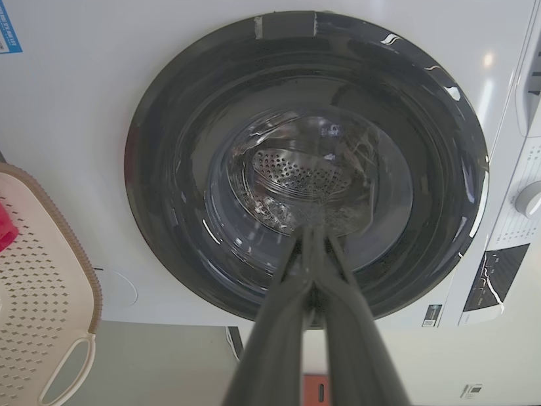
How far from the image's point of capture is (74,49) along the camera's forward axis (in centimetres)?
39.8

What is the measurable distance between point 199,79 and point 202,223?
0.742 ft

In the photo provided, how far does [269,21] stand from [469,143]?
26.7 centimetres

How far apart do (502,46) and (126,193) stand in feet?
1.767

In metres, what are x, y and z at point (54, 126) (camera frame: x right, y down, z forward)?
(-0.293, -0.106, 0.467)

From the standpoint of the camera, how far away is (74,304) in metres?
0.546

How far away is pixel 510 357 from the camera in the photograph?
868mm

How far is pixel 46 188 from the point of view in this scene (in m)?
0.536

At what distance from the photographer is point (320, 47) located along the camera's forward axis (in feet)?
1.056

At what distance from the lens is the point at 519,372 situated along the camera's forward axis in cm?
91.0

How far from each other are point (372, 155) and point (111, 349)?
2.465 feet

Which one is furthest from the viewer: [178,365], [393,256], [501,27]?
[178,365]

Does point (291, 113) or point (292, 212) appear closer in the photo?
point (291, 113)

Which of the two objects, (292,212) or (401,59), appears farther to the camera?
(292,212)

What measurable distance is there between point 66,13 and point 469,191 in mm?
529

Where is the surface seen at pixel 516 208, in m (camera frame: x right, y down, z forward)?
(0.369, 0.010, 0.435)

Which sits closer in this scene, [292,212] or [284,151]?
[284,151]

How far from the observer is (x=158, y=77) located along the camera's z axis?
0.383m

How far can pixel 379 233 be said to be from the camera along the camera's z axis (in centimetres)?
50.0

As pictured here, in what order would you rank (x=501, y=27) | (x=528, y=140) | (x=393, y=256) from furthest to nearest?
(x=393, y=256) → (x=528, y=140) → (x=501, y=27)

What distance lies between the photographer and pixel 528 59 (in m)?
0.311

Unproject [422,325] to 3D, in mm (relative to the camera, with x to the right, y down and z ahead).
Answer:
(298, 243, 606)

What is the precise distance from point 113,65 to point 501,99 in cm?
47.0
